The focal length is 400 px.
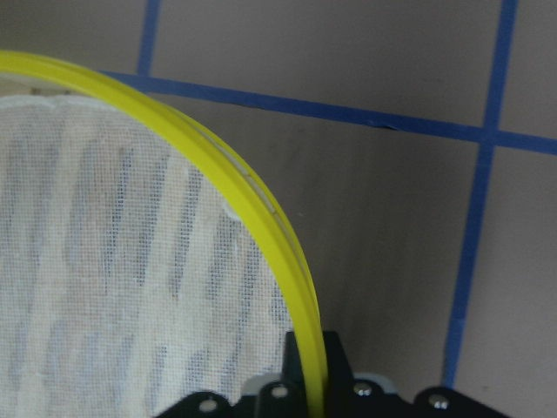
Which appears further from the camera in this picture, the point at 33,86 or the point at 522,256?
the point at 522,256

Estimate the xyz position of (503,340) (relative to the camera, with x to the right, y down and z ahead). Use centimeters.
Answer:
(14.2, 8.7, 25.9)

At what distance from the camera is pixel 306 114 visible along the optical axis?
26.9 cm

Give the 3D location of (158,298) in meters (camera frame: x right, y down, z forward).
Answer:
(-0.051, 0.038, 0.165)

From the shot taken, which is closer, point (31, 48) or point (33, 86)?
point (33, 86)

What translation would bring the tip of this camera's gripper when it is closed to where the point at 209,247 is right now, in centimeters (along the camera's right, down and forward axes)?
(-4.1, -4.3, 0.3)

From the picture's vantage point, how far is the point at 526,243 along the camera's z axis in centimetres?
25.7

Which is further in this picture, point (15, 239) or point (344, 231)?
point (344, 231)

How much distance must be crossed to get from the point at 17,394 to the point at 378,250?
0.208m

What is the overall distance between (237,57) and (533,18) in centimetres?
19.2

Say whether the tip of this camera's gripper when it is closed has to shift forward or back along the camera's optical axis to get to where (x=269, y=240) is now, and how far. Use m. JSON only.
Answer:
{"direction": "back", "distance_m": 0.035}

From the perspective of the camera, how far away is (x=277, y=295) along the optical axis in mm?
157

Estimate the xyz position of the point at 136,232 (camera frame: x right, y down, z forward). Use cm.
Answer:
(-6.0, 1.1, 16.4)

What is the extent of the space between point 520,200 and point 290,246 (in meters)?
0.193

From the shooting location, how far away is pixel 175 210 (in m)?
0.163

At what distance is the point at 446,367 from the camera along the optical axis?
263 millimetres

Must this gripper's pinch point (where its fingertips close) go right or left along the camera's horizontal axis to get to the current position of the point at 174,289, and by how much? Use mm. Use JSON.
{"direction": "left", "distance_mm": 55}

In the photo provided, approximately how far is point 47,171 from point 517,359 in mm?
288

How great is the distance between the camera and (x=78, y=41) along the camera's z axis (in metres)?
0.284

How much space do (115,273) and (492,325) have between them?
230 millimetres

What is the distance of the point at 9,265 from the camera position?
6.63 inches

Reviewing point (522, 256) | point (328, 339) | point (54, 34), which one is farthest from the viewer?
point (54, 34)

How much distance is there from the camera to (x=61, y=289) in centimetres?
16.9

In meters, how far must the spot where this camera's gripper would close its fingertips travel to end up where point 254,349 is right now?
0.023

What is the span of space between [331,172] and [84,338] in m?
0.171

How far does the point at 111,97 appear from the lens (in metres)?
0.127

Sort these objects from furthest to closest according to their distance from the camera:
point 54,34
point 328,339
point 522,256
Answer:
point 54,34 → point 522,256 → point 328,339
